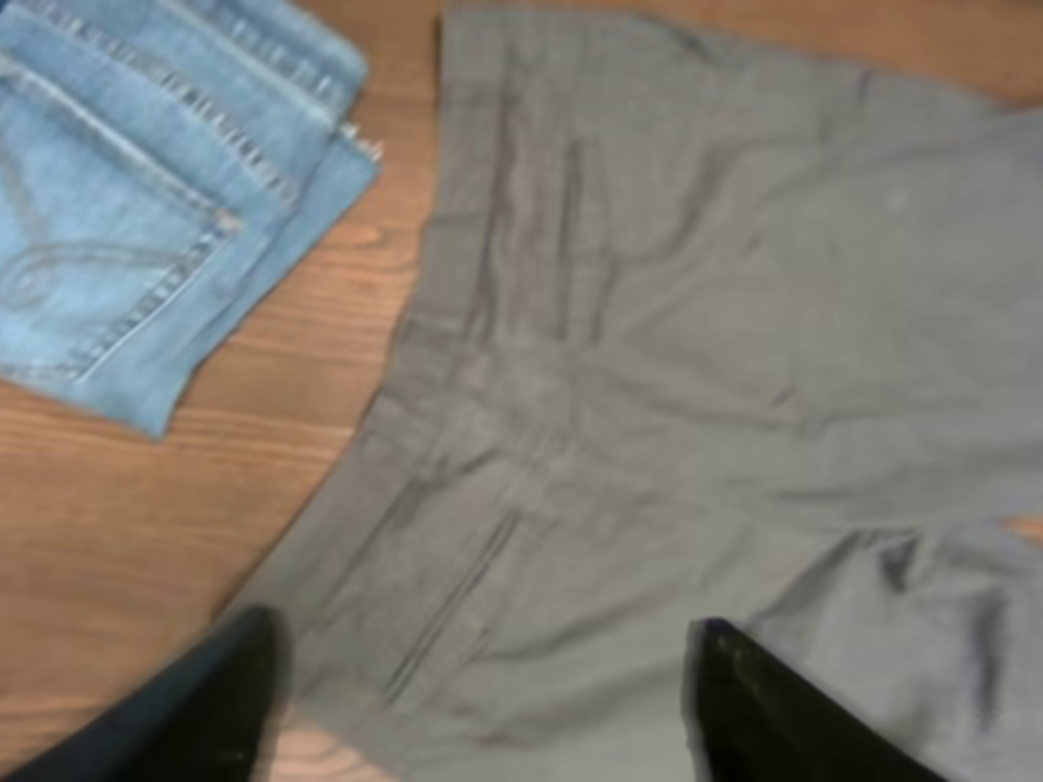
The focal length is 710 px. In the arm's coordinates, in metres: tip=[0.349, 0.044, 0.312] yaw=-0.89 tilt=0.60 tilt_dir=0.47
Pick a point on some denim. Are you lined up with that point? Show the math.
Denim: pixel (81, 161)
Going straight down, the gripper lands at: (405, 519)
Offset right in the image ≈ -0.179 m
Offset up in the image ≈ 0.187 m
Image right, in the arm's axes = (cos(yaw), sin(yaw)) = (cos(-0.89), sin(-0.89)) = (0.629, -0.777)
Image up, in the arm's axes = (-sin(yaw), cos(yaw)) = (0.777, 0.629)
Move = offset right · image right + offset up · image up = -0.179 · (0.629, -0.777) + 0.187 · (0.777, 0.629) = (0.033, 0.257) m
Goal = tip + move = (0.349, 0.044) + (0.033, 0.257) = (0.382, 0.301) m
Length of the move = √(0.033² + 0.257²) = 0.259 m
Lined up (within 0.02 m)? 0.259 ≥ 0.02, so no
